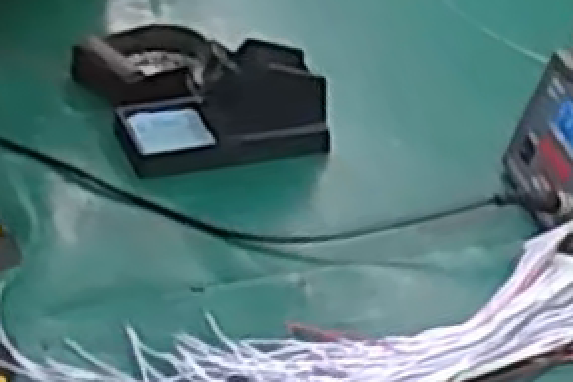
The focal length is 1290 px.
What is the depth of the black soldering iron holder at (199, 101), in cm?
101.9
